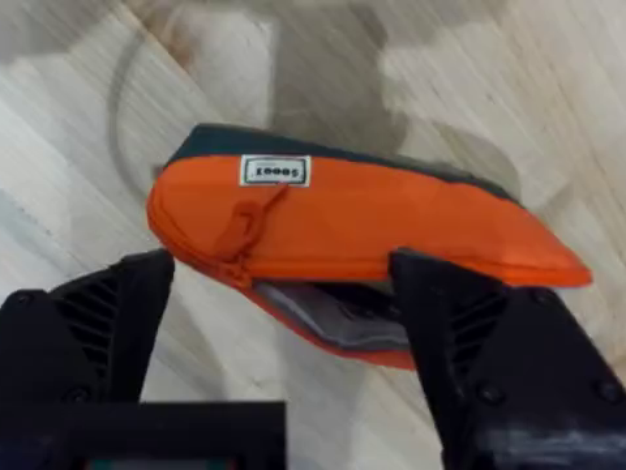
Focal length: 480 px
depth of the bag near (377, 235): 23.1 centimetres
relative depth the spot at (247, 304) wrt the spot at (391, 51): 6.3 centimetres
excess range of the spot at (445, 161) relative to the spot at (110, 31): 4.6 centimetres
